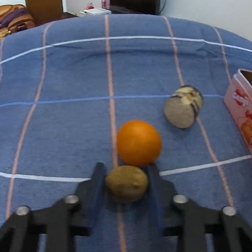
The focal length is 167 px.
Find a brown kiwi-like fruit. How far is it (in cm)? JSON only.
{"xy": [127, 183], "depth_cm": 10.0}
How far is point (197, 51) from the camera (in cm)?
20.6
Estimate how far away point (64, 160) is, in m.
0.131
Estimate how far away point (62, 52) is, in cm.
19.8
